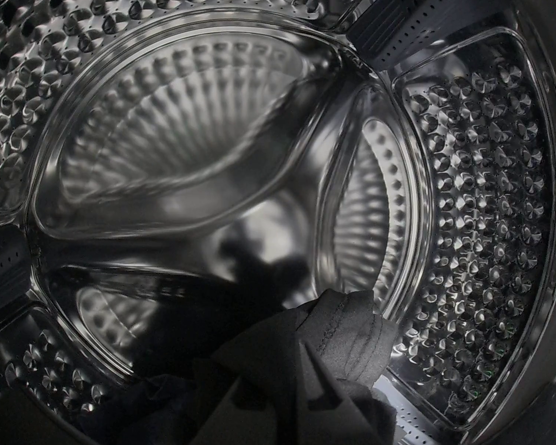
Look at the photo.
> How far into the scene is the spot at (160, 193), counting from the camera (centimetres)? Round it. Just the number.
15
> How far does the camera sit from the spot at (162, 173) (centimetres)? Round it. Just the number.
15
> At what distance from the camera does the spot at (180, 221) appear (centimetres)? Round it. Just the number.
15
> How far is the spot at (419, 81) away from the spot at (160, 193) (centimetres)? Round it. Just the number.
31
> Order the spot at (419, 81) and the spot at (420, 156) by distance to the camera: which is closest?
spot at (419, 81)
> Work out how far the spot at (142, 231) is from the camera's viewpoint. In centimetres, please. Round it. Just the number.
15
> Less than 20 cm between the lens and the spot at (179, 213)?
yes
